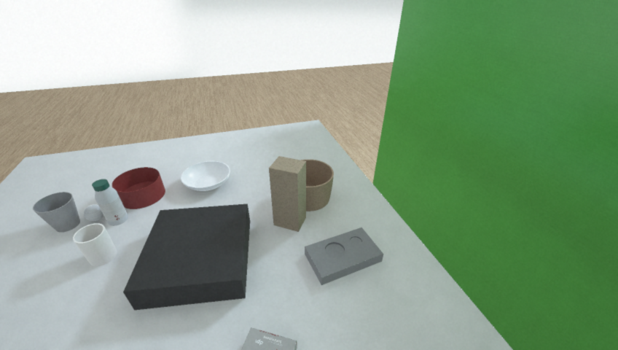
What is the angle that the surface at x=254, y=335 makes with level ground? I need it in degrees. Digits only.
0
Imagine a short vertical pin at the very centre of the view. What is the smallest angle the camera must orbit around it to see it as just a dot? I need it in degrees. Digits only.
55
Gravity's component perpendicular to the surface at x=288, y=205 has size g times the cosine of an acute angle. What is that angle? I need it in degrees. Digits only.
90
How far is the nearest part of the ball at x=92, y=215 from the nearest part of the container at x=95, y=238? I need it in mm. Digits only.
95
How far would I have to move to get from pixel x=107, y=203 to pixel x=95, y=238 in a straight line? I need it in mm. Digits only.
116
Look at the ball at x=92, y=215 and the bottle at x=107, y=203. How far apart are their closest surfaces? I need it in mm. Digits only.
11
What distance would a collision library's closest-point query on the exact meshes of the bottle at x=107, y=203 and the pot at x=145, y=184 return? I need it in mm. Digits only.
17
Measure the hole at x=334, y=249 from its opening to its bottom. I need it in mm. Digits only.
5
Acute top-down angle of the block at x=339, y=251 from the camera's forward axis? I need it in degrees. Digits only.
66
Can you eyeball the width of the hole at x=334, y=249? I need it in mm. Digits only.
42
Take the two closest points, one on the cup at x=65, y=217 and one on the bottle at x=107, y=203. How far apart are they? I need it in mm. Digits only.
53
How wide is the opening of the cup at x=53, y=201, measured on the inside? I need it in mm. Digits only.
69
